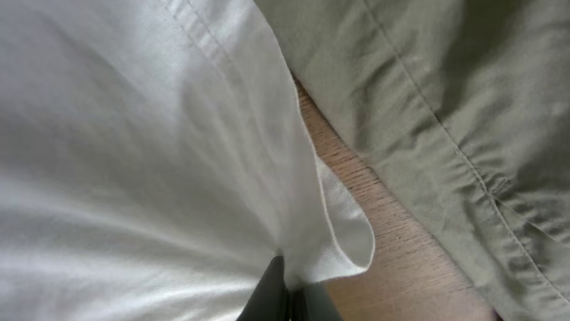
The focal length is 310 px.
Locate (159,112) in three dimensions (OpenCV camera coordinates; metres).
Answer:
(-0.048, -0.018, 0.116)

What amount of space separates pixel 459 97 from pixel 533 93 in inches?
0.92

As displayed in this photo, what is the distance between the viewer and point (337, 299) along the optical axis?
0.181 meters

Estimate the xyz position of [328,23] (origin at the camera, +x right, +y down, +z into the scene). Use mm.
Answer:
(14, -45, 100)

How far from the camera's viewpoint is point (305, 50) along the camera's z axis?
0.106 metres

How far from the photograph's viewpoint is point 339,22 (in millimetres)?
100

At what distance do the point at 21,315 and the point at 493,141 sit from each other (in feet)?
0.772

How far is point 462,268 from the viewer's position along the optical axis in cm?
16.2

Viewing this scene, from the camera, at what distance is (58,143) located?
119mm

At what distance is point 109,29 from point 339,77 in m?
0.080

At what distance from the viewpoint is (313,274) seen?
7.9 centimetres

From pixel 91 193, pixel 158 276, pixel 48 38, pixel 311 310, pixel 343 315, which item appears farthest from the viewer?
pixel 343 315

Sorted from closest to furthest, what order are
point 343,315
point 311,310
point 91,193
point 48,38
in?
point 311,310 < point 48,38 < point 91,193 < point 343,315

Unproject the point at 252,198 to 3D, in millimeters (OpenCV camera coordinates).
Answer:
(-14, 17, 133)

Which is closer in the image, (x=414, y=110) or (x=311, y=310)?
(x=311, y=310)

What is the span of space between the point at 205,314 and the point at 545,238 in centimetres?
16.8

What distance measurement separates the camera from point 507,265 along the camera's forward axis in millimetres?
151

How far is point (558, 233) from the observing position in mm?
126

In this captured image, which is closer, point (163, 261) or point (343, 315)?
point (163, 261)

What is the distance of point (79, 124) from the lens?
117mm

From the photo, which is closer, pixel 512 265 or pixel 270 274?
pixel 270 274

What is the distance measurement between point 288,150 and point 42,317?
15.6 centimetres

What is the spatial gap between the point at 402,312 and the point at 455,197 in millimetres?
96
